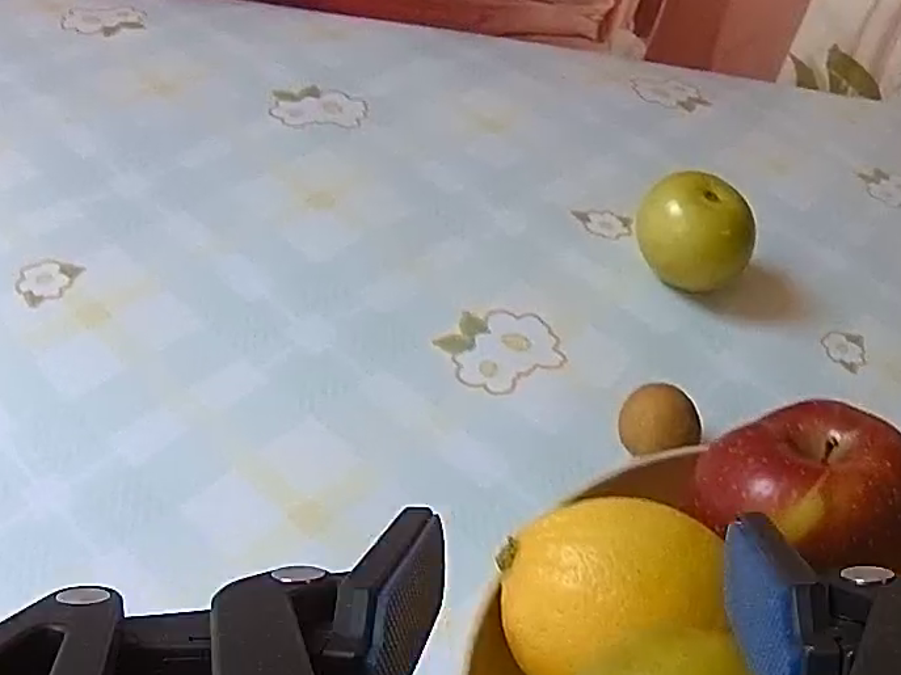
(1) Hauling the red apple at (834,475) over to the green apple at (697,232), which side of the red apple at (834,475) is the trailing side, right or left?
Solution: right
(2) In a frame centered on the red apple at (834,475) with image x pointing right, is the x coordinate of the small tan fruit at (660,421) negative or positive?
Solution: negative
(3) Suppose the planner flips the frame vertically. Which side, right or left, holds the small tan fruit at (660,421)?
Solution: right
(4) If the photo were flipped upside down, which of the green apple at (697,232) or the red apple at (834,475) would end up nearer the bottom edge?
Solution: the green apple
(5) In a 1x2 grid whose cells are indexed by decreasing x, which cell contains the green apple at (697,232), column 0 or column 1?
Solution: column 0
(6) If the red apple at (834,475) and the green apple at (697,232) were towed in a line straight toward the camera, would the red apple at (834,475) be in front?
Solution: yes
